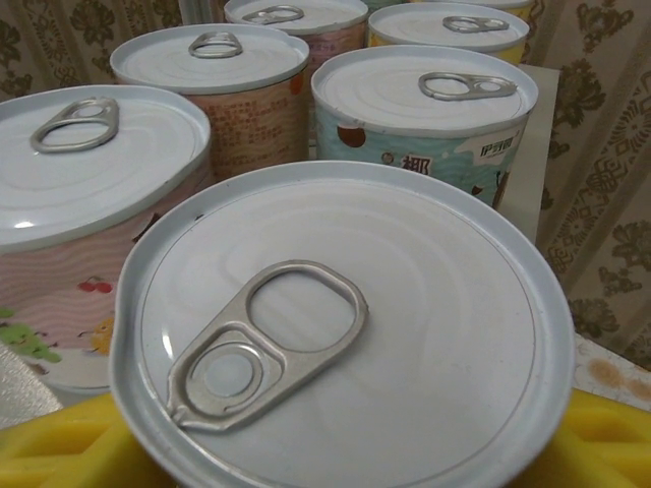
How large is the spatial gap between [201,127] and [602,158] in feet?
1.564

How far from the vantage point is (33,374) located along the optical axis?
0.391 feet

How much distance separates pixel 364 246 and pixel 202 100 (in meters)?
0.087

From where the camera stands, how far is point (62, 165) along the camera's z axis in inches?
3.86

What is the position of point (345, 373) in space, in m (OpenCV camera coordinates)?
(0.002, 0.018, 0.056)

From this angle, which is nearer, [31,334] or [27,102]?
[31,334]

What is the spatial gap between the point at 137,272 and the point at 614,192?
52.5 cm

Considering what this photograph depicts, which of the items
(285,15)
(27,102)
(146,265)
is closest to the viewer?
(146,265)

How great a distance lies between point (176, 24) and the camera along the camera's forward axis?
2.378 feet

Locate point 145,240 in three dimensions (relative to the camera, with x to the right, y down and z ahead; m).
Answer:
(-0.034, -0.001, 0.073)

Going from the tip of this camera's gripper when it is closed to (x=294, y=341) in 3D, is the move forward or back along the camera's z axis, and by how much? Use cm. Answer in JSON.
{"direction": "back", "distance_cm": 3.4}

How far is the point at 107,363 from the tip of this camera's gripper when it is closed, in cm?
6.3

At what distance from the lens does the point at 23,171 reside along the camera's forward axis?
0.315 feet

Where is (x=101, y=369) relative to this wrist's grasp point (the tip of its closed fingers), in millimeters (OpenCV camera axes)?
(-64, -1, 16)

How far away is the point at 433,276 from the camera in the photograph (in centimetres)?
7.0

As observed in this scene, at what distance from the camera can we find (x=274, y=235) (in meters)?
0.077

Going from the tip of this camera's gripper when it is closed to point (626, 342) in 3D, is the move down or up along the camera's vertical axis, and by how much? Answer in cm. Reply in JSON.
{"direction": "down", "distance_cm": 9.7}

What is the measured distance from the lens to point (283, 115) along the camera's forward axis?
0.147m

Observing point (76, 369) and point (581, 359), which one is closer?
point (76, 369)

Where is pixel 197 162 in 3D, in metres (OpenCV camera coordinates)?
(-0.032, -0.020, 0.097)

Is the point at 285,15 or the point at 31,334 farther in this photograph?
the point at 285,15

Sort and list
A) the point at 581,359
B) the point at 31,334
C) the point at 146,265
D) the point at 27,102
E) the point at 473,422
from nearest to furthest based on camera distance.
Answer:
the point at 473,422, the point at 146,265, the point at 31,334, the point at 27,102, the point at 581,359

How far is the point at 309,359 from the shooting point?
5.6cm

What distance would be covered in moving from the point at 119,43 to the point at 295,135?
0.678 metres

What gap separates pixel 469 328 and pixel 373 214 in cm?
3.1

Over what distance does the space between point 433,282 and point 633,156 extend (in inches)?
18.68

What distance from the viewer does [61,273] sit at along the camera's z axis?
0.085 m
